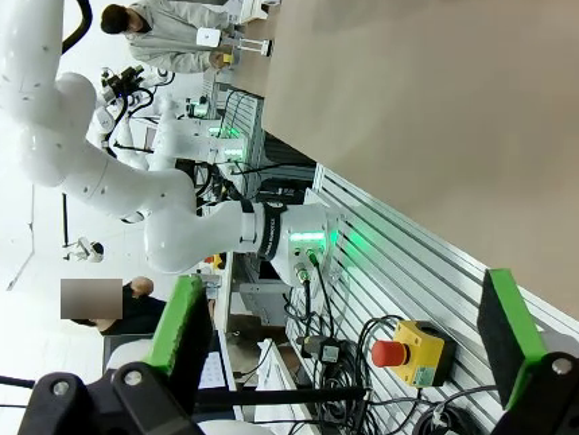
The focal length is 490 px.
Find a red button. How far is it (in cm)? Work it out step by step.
Pixel: (388, 353)
Edge pixels: (372, 354), (407, 354)
Size in pixels = 407 - 372 = 35 px
True size ≈ 4.7 cm
Depth = focal length · true size / size in pixels = 490 · 4.7 / 35 = 65.8 cm
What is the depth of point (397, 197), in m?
0.537
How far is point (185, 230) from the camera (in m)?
0.918
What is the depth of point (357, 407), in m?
0.815
